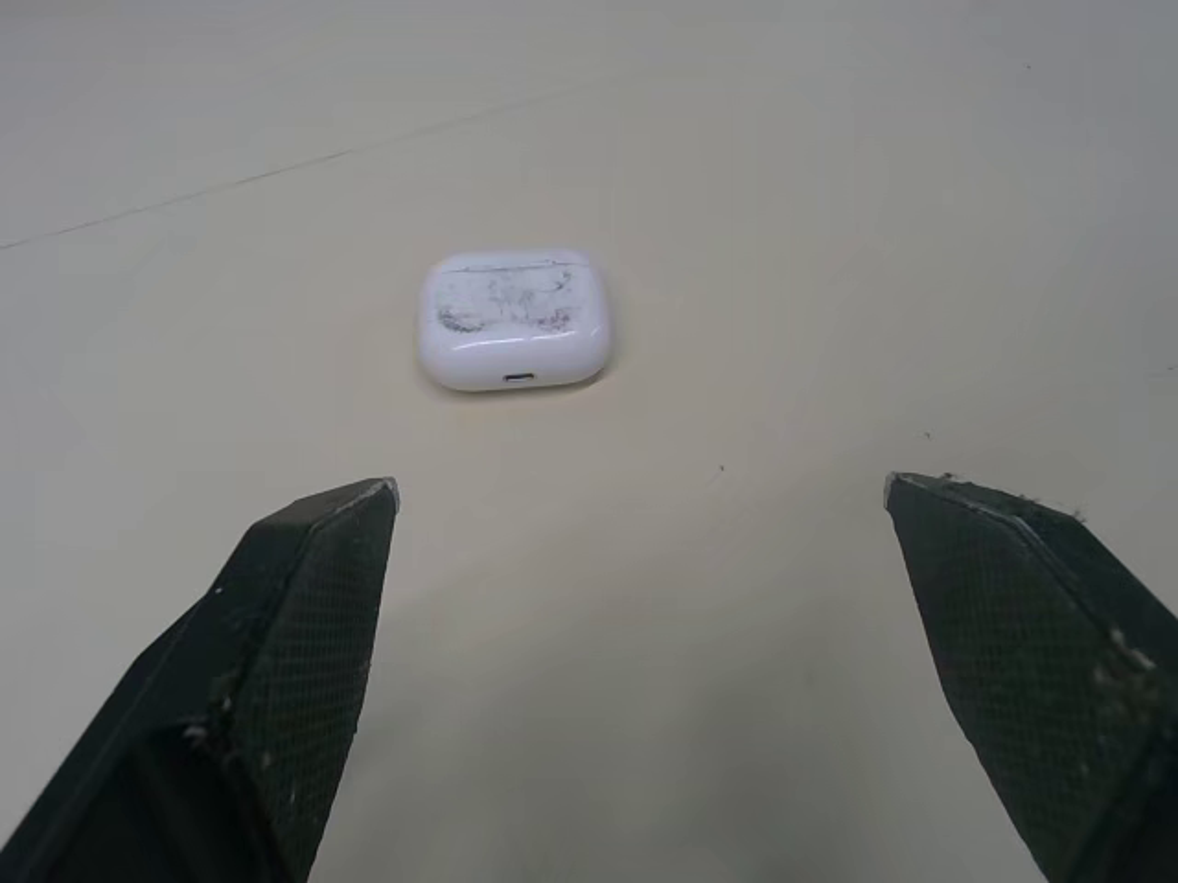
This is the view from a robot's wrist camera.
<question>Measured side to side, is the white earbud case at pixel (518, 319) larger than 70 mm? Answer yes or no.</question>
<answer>no</answer>
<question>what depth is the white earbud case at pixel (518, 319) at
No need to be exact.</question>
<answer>0.19 m</answer>
